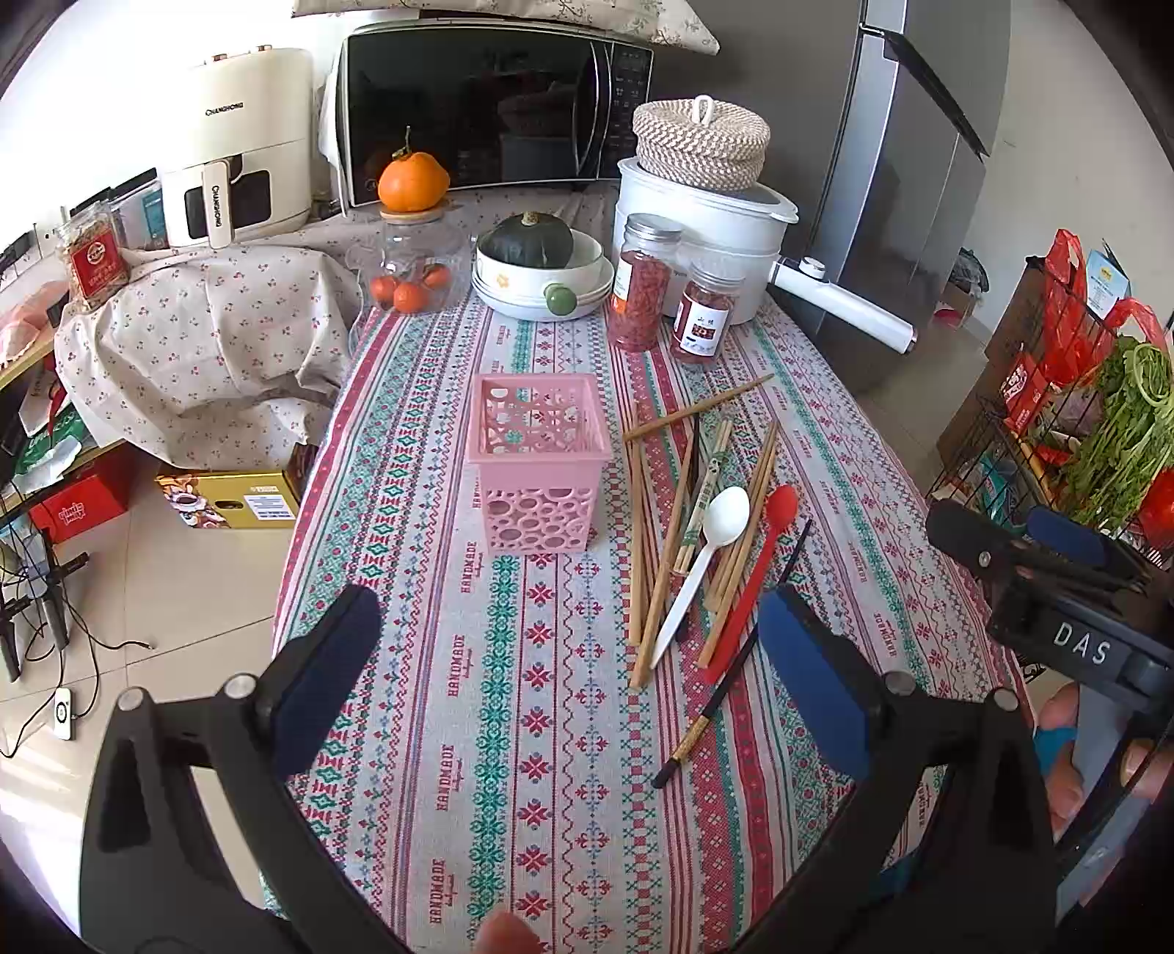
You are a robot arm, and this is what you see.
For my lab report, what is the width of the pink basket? approx. 6.8 cm
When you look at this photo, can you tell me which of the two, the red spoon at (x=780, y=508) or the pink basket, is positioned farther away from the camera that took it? the red spoon
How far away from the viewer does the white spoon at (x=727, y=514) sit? approx. 33.0 cm
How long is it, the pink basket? approx. 11.6 cm
